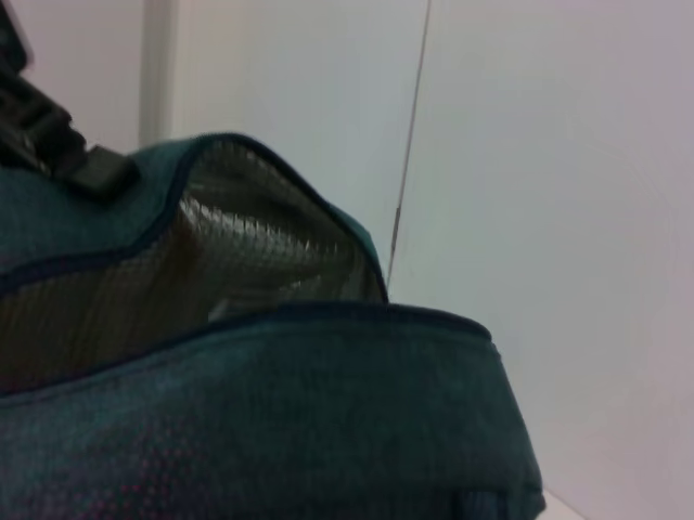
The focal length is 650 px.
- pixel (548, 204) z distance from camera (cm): 38.1
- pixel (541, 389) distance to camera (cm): 40.7
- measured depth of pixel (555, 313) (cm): 38.7
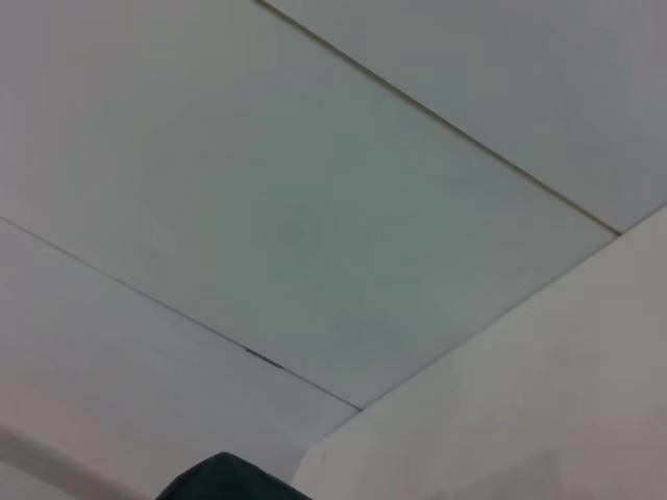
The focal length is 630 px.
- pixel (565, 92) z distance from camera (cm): 36.9
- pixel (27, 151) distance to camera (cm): 50.1
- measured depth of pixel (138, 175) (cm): 49.7
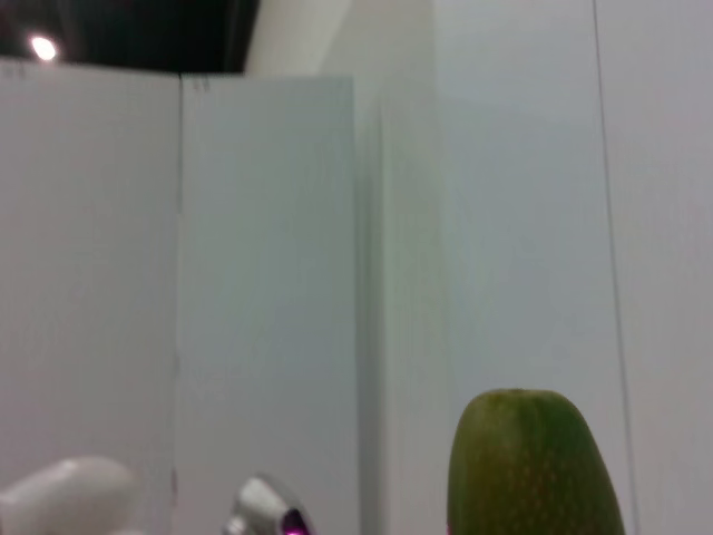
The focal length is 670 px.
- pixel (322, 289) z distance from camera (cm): 132.7
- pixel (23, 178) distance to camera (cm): 129.5
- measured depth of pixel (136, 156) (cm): 132.1
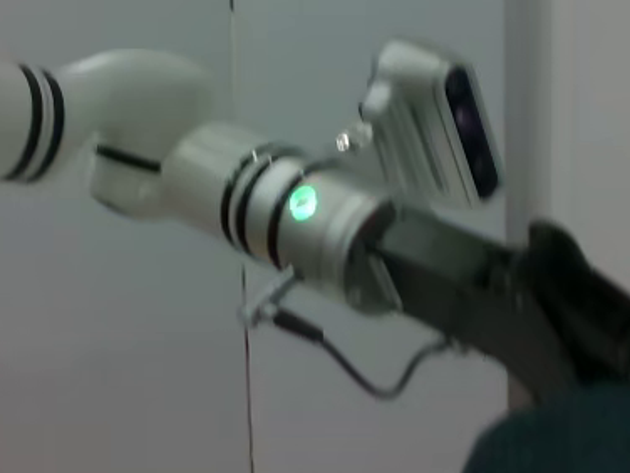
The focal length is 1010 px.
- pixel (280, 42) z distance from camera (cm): 151.1
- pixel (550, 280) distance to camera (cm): 37.9
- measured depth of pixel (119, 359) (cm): 162.7
